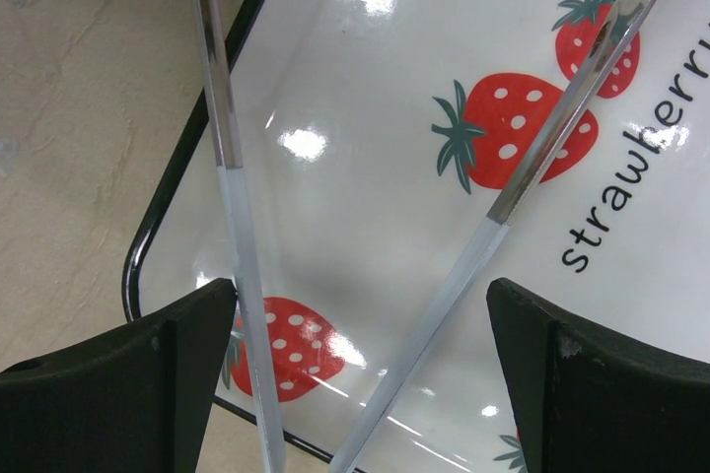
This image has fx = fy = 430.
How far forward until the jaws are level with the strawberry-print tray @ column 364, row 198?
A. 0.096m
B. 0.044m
B
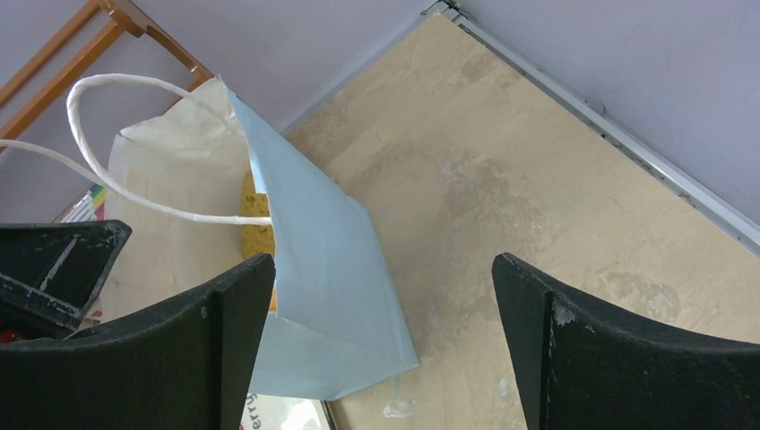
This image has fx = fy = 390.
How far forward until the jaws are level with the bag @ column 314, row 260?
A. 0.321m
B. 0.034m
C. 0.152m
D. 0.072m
D
